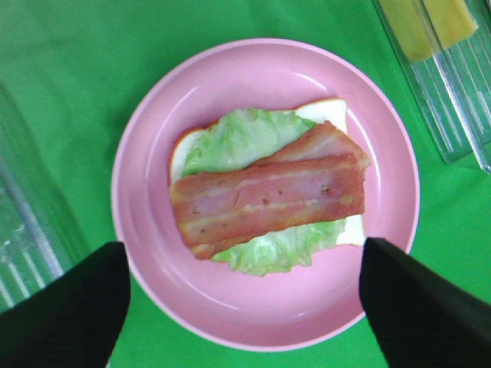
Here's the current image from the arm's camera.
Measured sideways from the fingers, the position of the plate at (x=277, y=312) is 26 mm to the right.
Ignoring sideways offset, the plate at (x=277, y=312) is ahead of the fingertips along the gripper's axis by 115 mm.
